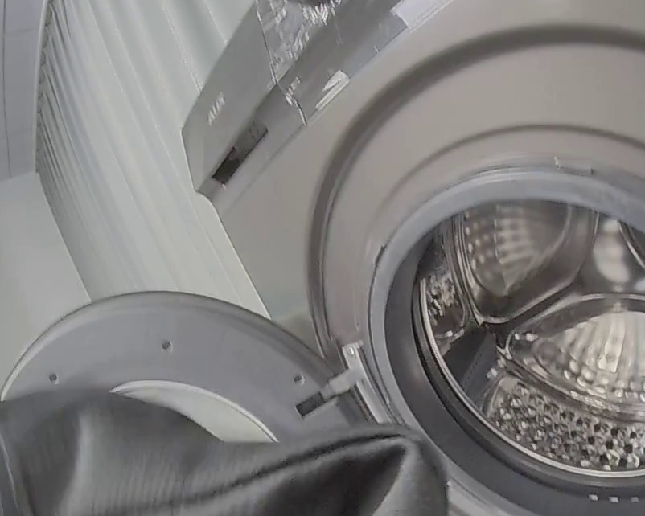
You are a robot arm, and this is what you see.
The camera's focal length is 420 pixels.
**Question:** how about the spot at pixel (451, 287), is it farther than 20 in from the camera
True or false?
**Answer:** True

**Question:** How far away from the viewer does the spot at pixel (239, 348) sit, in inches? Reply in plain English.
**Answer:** The estimated depth of the spot at pixel (239, 348) from the camera is 15.6 in.

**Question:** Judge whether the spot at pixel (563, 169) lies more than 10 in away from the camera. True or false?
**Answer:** False

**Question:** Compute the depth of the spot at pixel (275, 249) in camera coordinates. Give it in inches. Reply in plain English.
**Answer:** The spot at pixel (275, 249) is at a depth of 17.2 in.

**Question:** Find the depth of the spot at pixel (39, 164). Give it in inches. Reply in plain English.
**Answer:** From where the picture was taken, the spot at pixel (39, 164) is about 162.5 in away.

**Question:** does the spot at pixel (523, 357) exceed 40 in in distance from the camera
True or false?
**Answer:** False

